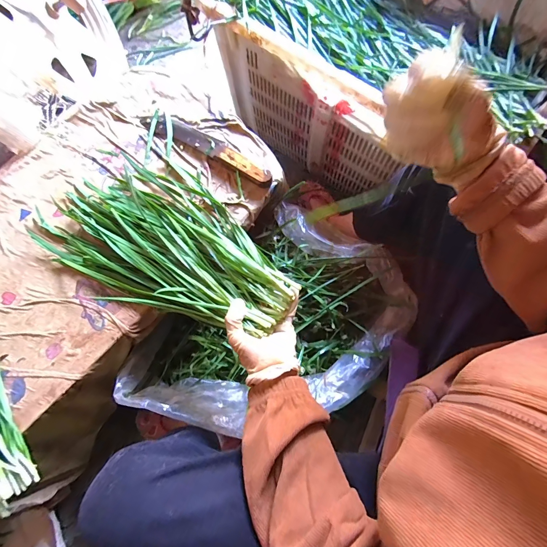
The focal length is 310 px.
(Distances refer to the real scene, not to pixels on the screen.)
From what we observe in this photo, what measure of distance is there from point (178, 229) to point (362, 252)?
33.7 cm

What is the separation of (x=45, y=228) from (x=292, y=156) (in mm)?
607

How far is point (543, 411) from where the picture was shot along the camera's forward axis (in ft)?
0.545

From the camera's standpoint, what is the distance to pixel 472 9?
710 mm

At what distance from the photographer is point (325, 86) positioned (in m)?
0.554

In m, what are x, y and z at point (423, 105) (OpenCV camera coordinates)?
(0.110, -0.122, 0.223)

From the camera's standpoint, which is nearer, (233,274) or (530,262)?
(530,262)

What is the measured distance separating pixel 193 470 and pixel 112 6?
4.433ft

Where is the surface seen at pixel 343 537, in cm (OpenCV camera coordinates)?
(5.9, 22.1, 25.6)

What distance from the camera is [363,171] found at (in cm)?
69.8

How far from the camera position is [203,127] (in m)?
0.571

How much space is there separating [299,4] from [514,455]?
0.779 metres

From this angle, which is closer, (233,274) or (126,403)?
(233,274)

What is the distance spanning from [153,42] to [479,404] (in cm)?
133.5

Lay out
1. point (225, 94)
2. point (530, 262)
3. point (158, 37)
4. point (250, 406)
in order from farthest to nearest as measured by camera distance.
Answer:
1. point (158, 37)
2. point (225, 94)
3. point (250, 406)
4. point (530, 262)

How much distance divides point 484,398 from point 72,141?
28.19 inches

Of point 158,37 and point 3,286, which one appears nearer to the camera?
point 3,286

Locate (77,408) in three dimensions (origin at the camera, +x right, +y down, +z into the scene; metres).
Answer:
(-0.337, 0.232, 0.525)

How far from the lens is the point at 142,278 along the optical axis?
0.469m

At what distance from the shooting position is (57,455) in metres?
0.570

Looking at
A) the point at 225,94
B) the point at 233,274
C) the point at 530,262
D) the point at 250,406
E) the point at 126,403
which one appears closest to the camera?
the point at 530,262

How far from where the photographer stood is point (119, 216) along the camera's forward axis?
0.513 meters

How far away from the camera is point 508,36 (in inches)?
26.49
